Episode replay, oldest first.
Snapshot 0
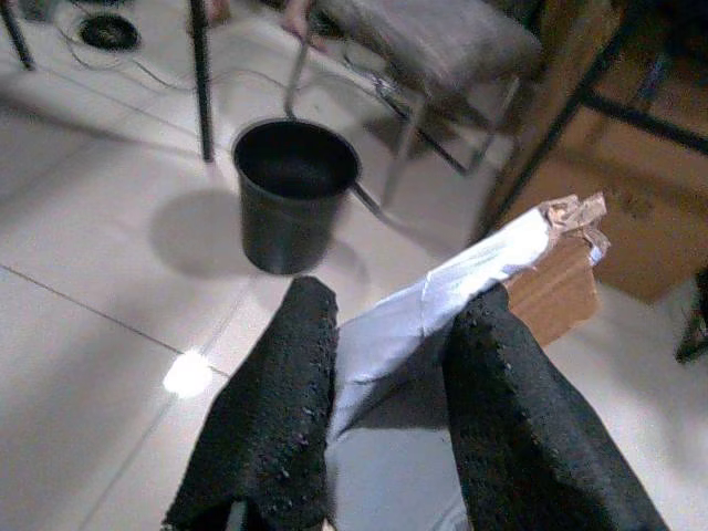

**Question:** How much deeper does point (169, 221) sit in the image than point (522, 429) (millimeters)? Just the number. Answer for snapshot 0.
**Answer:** 910

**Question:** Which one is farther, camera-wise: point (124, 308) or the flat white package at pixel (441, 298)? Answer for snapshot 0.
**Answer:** point (124, 308)

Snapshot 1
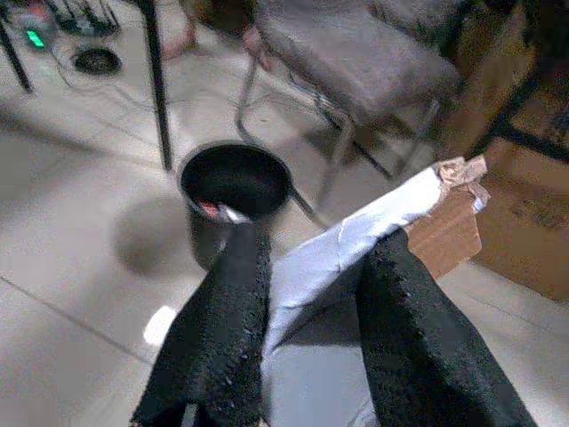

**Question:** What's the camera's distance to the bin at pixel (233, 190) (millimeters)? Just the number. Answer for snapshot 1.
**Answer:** 921

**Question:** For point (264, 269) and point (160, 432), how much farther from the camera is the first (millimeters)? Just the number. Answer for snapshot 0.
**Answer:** 205

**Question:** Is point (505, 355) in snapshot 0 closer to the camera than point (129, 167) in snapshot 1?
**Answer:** yes

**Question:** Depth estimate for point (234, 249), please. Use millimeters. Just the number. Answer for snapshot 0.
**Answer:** 963

